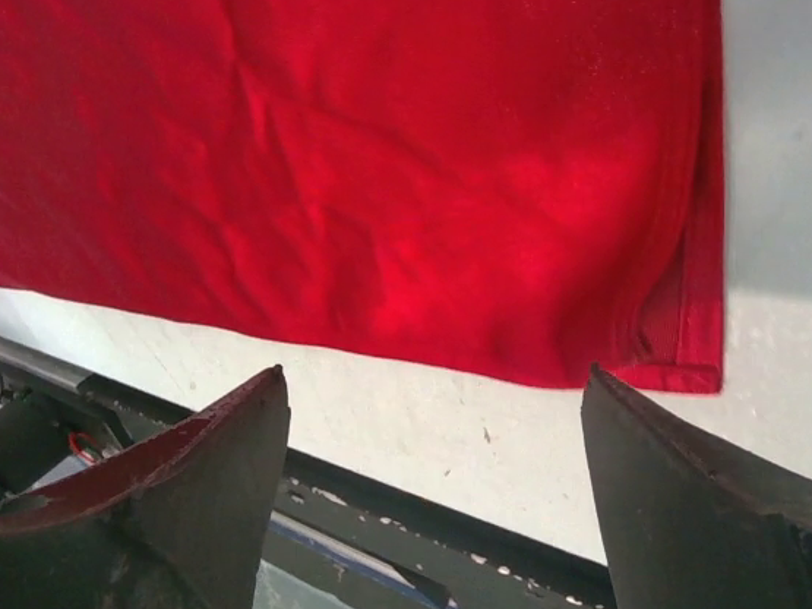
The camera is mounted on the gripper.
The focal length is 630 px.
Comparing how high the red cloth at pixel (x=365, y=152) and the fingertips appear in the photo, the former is higher.
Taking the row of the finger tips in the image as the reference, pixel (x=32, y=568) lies below it.
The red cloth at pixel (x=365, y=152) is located 7.4 centimetres from the end effector's fingertips.
